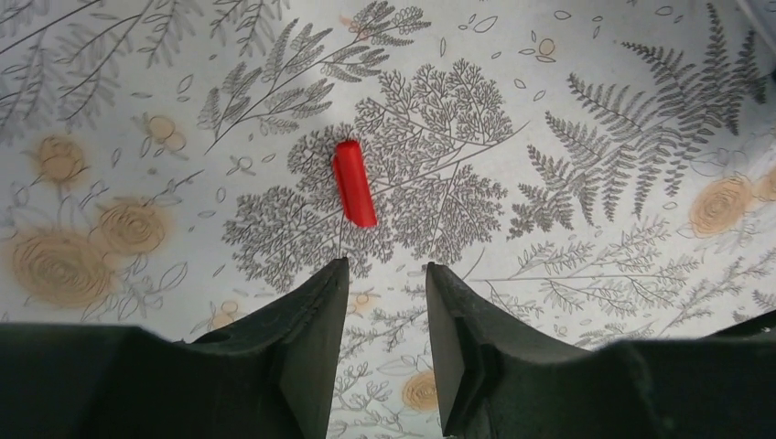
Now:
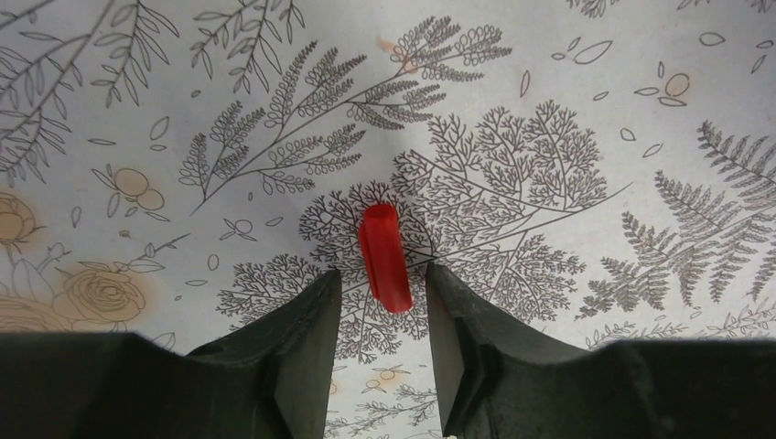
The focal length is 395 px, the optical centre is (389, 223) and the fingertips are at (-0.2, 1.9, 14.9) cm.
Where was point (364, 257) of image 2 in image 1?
[338, 187]
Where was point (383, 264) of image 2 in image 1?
[354, 194]
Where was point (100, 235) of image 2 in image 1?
[133, 173]
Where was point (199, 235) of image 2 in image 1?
[210, 171]
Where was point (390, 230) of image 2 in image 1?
[357, 164]
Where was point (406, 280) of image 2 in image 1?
[372, 207]
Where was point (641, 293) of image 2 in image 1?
[554, 214]
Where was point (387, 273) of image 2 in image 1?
[357, 201]
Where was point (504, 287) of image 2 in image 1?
[448, 211]
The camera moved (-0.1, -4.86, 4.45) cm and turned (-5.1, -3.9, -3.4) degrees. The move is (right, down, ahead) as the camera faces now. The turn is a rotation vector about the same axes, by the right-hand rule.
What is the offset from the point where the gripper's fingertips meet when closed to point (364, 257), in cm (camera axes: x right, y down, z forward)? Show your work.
Same point in image 1: (338, 187)
Lens distortion: small
Corrected for the turn = (338, 187) rotated by (5.1, 3.9, 3.4) degrees = (368, 149)
Shift in y = 149 - 257 = -108 px
Pixels from centre = 149 - 223 = -74 px
Depth = (focal length × move down - pixels from centre × move ahead) / shift = (395 × (-4.86) - (-74) × 4.45) / (-108) = (-1919.7 - (-329.3)) / (-108) = -1590.4 / (-108) = 14.7 cm
Right of the camera = (x - centre x) × depth / focal length = (364 - 389) × 14.7 / 395 = -0.9 cm
Down from the camera = (y - centre y) × depth / focal length = (257 - 223) × 14.7 / 395 = 1.3 cm
From the fingertips = (right, down, depth) - fingertips = (-0.9, 1.3, 14.7) - (-0.2, 1.9, 14.9) = (-0.7, -0.6, -0.2) cm
If I closed now, would that point be between the fingertips? yes
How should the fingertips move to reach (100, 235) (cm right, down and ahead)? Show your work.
Same point in image 1: (133, 173)
Lens distortion: small
Corrected for the turn = (133, 173) rotated by (5.1, 3.9, 3.4) degrees = (170, 125)
Shift in y = 125 - 235 = -110 px
Pixels from centre = 125 - 223 = -98 px
Depth = (focal length × move down - pixels from centre × move ahead) / shift = (395 × (-4.86) - (-98) × 4.45) / (-110) = (-1919.7 - (-436.1)) / (-110) = -1483.6 / (-110) = 13.5 cm
Right of the camera = (x - centre x) × depth / focal length = (100 - 389) × 13.5 / 395 = -9.9 cm
Down from the camera = (y - centre y) × depth / focal length = (235 - 223) × 13.5 / 395 = 0.4 cm
From the fingertips = (right, down, depth) - fingertips = (-9.9, 0.4, 13.5) - (-0.2, 1.9, 14.9) = (-9.7, -1.5, -1.4) cm
If I closed now, would that point be between the fingertips? no
